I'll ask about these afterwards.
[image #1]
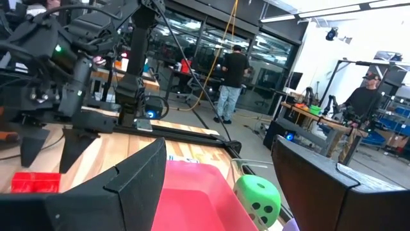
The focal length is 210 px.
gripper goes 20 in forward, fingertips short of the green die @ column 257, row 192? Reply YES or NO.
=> NO
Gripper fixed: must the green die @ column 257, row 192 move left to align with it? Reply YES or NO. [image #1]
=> YES
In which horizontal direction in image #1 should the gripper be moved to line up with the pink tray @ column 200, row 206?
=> Left
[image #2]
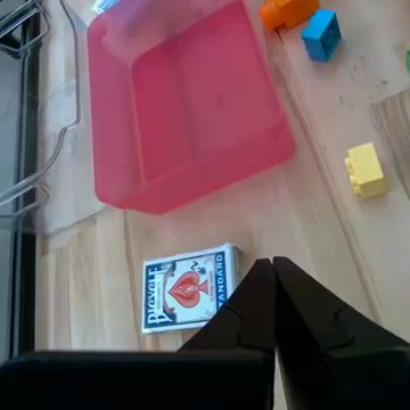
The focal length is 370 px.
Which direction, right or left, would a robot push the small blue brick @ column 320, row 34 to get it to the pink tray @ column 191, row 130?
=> Left
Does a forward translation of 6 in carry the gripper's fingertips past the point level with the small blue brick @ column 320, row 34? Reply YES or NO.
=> NO
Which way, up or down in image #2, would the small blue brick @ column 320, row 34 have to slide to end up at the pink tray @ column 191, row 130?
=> Down
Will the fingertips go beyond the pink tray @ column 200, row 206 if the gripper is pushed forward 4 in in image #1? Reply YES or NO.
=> NO
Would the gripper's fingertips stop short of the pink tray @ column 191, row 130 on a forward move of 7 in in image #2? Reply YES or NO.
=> YES
